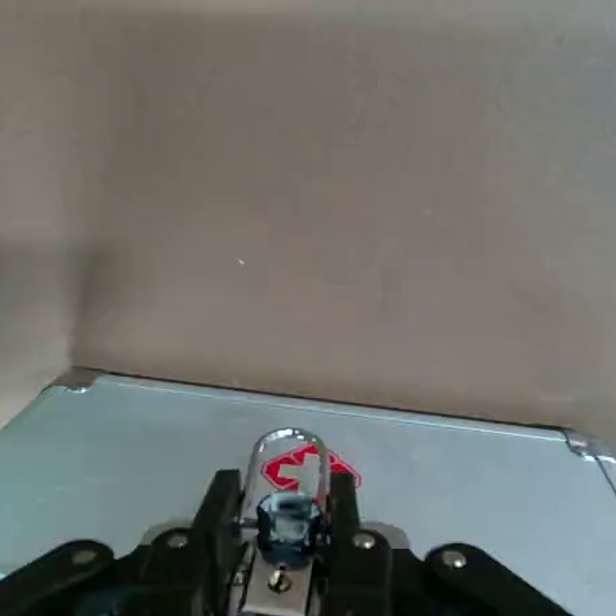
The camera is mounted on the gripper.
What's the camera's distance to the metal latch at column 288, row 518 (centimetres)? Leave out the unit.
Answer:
13.3
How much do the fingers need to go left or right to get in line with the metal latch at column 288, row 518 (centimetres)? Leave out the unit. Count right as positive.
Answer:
+0.2
